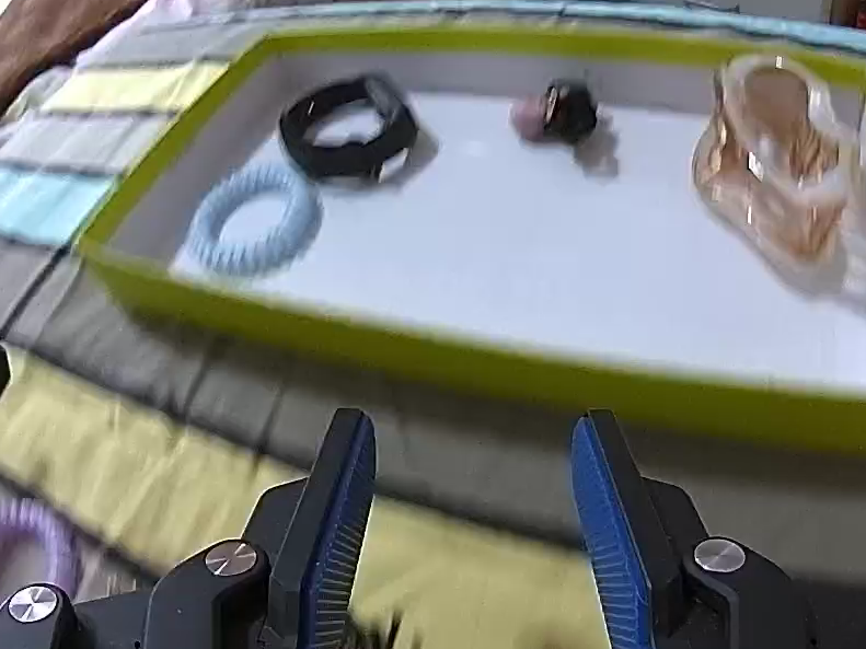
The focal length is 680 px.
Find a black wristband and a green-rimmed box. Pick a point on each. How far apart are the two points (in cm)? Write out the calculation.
Black wristband: pixel (360, 155), depth ≈ 25.5 cm
Green-rimmed box: pixel (518, 269), depth ≈ 22.2 cm
Offset across the image ≈ 7.2 cm
Depth offset = 25.5 − 22.2 = 3.3 cm
Total distance = √(offset across the image² + depth offset²) = √(7.2² + 3.3²) = 7.9 cm
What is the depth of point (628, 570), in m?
0.08
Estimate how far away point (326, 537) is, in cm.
8.0
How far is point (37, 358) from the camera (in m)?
0.23
